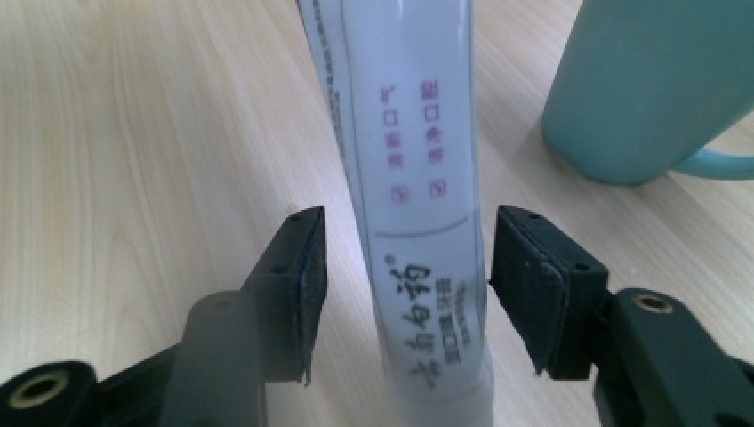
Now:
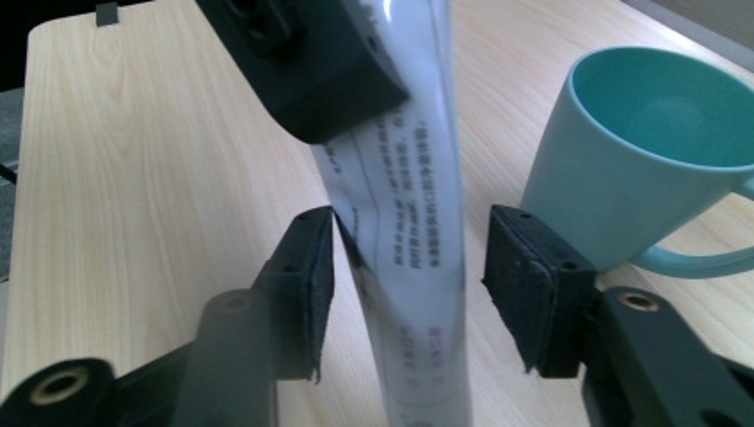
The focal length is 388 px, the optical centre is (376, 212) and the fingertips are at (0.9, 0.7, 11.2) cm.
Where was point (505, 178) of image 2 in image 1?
[526, 88]
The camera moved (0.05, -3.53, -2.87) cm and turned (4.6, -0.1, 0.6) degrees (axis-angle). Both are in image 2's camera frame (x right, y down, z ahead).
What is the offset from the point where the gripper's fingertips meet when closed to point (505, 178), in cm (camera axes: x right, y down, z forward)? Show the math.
In image 1: (526, 88)
Lens distortion: small
With the camera's turn undone = (526, 88) rotated by (-4.6, 0.1, -0.6) degrees = (522, 120)
Parallax in y = 120 - 178 = -58 px
Pixels from centre = 120 - 212 = -92 px
Depth = (focal length * move down - pixels from centre * move ahead) / parallax = (388 * (-3.53) - (-92) * (-2.87)) / (-58) = (-1369.64 - 264.04) / (-58) = -1633.68 / (-58) = 28.2 cm
Right of the camera = (x - centre x) * depth / focal length = (505 - 376) * 28.2 / 388 = 9.4 cm
Down from the camera = (y - centre y) * depth / focal length = (178 - 212) * 28.2 / 388 = -2.5 cm
Offset = (right, down, depth) - fingertips = (9.4, -2.5, 28.2) - (0.9, 0.7, 11.2) = (8.5, -3.2, 17.0) cm
Between the fingers? no
